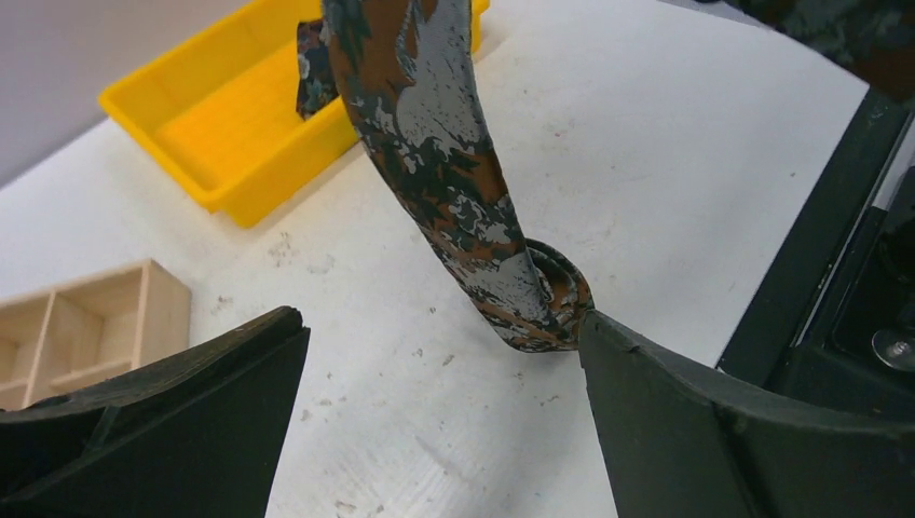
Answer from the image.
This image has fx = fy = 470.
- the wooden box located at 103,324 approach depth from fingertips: 13.0 cm
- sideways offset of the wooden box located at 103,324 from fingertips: left: 30.4 cm
